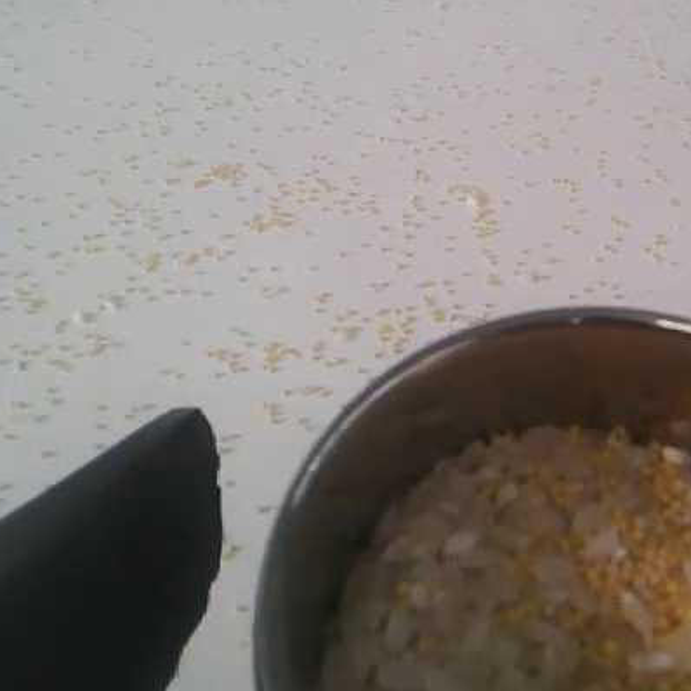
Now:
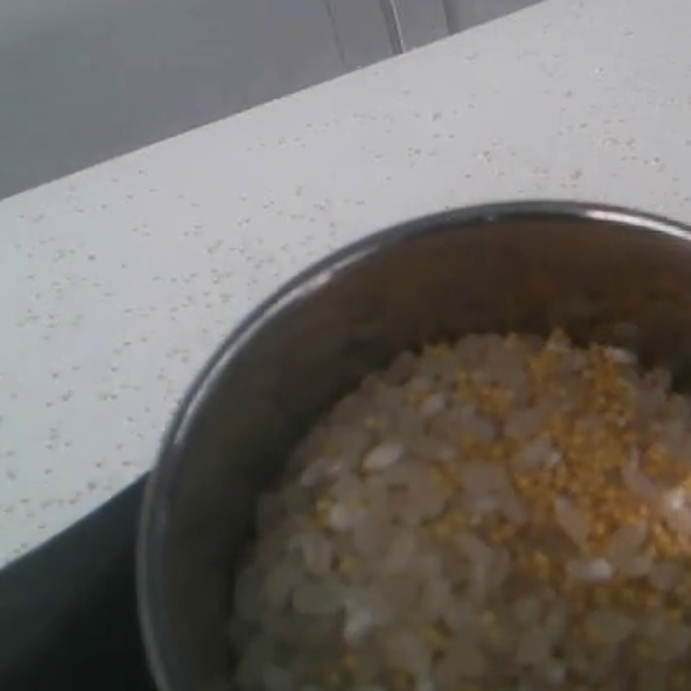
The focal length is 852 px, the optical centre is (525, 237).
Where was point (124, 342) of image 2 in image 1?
[32, 157]
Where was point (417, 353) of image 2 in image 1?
moved
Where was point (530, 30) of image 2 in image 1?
out of view
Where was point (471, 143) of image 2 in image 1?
[481, 35]
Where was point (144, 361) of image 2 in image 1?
[54, 180]
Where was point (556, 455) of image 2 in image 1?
moved
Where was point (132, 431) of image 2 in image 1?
[21, 248]
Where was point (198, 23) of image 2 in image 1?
out of view
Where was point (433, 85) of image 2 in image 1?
out of view
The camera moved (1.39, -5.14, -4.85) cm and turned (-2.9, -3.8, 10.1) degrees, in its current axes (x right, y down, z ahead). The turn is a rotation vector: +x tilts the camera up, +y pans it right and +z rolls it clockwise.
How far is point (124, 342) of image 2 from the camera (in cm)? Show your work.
Match in image 1: (32, 157)
Lens distortion: small
With the camera's turn undone = (32, 157) rotated by (2.9, 3.8, -10.1) degrees = (93, 197)
Shift in y = 197 - 342 = -145 px
Pixels from centre = 197 - 237 = -40 px
Depth = (focal length × move down - pixels from centre × move ahead) / shift = (852 × (-5.14) - (-40) × (-4.85)) / (-145) = (-4379.28 - 194) / (-145) = -4573.28 / (-145) = 31.5 cm
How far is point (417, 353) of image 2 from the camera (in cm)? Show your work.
Match in image 1: it moved, so can't triangulate
Depth ≈ 10.6 cm
